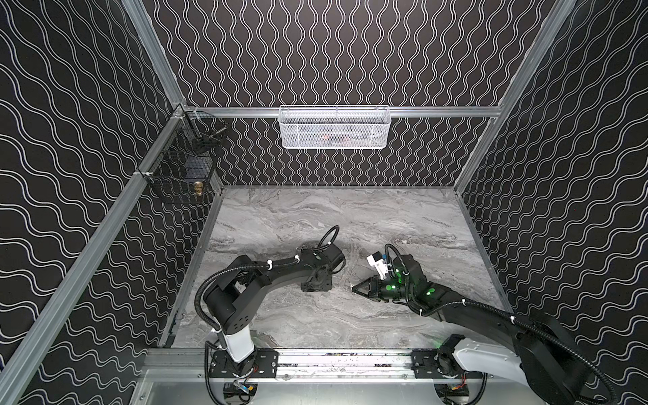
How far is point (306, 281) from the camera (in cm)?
64.1
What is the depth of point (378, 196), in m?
1.199
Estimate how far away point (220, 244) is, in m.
1.027
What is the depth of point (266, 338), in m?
0.808
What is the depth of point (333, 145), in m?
0.924
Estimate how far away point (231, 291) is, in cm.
50.0
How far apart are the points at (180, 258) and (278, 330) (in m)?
0.471
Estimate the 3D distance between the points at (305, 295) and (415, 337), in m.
0.387
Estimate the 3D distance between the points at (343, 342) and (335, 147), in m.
0.666
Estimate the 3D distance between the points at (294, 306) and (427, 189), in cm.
82.9
